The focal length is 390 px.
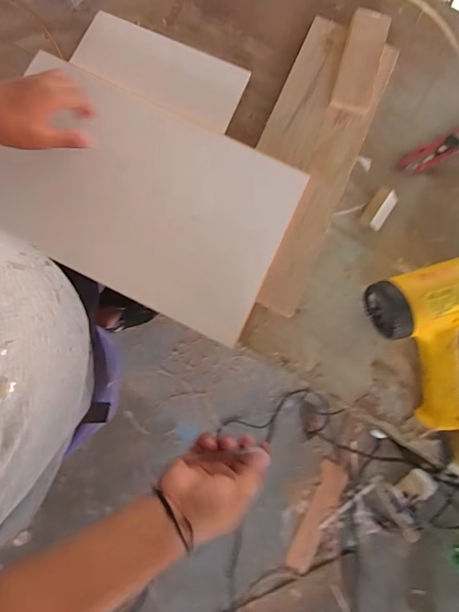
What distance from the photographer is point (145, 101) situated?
47.8 cm

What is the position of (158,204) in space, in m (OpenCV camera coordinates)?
(-0.095, -0.137, 0.492)

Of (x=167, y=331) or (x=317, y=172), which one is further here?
(x=167, y=331)

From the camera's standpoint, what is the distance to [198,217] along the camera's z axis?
1.629 ft

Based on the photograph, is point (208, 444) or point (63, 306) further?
point (208, 444)

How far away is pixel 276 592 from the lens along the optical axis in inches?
54.04

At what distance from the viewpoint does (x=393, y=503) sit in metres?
1.34

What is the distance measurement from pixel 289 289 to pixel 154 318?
83.0cm

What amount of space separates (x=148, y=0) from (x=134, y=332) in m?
0.97

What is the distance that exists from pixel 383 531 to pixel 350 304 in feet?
3.62

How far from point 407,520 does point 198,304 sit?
47.76 inches

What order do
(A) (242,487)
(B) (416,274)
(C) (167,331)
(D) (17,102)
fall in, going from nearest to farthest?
1. (D) (17,102)
2. (A) (242,487)
3. (B) (416,274)
4. (C) (167,331)

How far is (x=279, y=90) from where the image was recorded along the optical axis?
0.52 m

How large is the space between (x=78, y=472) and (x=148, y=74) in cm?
116.0

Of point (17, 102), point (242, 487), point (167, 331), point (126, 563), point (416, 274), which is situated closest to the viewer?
point (17, 102)

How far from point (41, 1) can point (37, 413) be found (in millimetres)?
582

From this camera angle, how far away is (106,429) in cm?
131.9

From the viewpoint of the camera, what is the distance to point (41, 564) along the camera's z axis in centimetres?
40.0

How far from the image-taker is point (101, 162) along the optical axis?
1.562ft

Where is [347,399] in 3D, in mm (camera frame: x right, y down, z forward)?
(146, 107, 547)

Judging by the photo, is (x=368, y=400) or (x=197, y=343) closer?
(x=368, y=400)

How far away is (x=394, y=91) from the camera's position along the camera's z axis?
54.5cm

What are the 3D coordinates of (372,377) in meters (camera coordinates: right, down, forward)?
(0.180, 0.081, 0.549)
